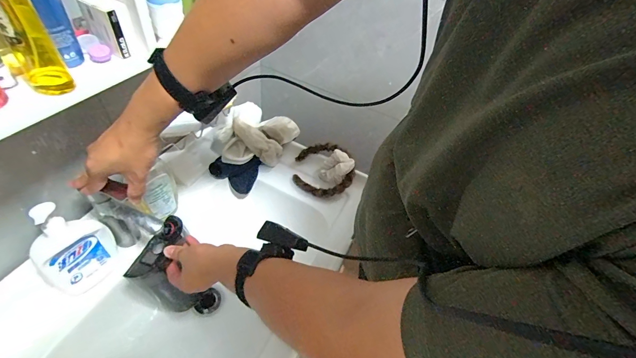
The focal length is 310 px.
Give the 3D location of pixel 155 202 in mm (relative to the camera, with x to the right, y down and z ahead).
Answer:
(-327, 48, 634)

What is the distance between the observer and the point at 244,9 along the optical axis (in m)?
0.30

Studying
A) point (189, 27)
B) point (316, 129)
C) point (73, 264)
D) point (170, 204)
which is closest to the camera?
point (189, 27)

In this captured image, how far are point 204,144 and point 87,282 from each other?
0.37 meters

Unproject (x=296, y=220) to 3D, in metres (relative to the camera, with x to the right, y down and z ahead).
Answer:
(-0.051, 0.101, 0.757)

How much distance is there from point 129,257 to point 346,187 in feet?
1.62

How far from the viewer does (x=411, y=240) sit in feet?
1.07

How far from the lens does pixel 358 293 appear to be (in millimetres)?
285

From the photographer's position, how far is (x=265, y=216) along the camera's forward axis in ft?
2.51

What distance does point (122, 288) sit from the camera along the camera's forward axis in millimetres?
631

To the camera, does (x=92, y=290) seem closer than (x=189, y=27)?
No

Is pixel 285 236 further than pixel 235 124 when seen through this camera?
No

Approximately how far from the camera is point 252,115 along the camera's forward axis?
885mm

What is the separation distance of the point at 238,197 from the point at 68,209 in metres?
0.33

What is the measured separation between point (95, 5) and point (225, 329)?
0.62 metres

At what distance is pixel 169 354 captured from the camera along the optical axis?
2.042 ft

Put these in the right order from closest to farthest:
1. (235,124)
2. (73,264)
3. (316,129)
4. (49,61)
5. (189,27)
(189,27) → (49,61) → (73,264) → (235,124) → (316,129)

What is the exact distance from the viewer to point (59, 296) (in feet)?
1.81

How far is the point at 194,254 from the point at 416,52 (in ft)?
2.06

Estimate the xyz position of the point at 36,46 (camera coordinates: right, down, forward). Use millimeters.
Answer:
(-327, -154, 362)

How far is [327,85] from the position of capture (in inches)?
34.01

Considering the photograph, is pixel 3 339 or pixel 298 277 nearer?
pixel 298 277

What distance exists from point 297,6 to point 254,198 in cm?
54.1
